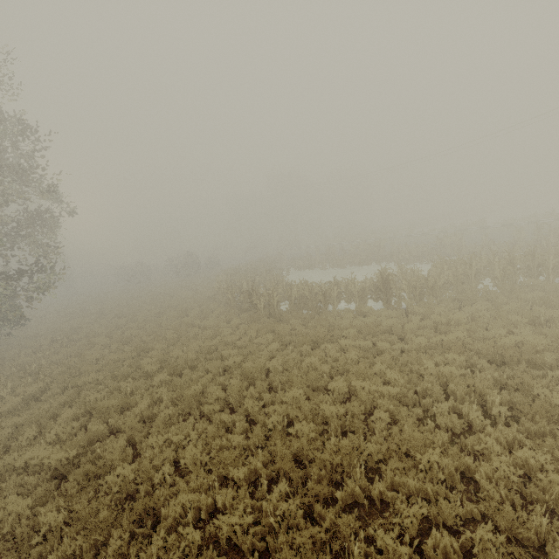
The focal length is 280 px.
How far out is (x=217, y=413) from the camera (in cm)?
748

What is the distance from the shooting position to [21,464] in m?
6.91

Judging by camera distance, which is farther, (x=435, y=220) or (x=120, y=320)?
(x=435, y=220)

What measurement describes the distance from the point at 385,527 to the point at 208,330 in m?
11.1

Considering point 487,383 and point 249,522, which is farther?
point 487,383

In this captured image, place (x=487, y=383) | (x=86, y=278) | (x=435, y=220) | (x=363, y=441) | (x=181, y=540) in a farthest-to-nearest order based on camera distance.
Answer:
(x=86, y=278) > (x=435, y=220) > (x=487, y=383) > (x=363, y=441) > (x=181, y=540)

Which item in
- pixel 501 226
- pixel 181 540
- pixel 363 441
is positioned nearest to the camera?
pixel 181 540

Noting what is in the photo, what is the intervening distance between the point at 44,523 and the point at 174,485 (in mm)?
2394

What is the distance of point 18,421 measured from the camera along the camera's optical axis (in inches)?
358

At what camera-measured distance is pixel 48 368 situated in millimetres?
12984

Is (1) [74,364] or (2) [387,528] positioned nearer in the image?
(2) [387,528]

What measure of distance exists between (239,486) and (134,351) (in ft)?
33.1

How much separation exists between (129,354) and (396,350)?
37.2 ft

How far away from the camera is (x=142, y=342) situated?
47.0 feet

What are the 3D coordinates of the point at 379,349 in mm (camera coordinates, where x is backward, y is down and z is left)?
(-9688, 2437, -3466)

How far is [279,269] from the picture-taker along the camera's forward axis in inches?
1138

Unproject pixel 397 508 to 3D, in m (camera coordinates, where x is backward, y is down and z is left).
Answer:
(-4.69, 3.85, -1.98)

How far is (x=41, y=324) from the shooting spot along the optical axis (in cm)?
2466

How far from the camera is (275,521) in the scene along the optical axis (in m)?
4.79

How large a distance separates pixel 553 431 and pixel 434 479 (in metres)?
2.68

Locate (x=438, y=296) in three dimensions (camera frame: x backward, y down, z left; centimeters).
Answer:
(-1373, 84, -779)

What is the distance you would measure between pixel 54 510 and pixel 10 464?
121 inches
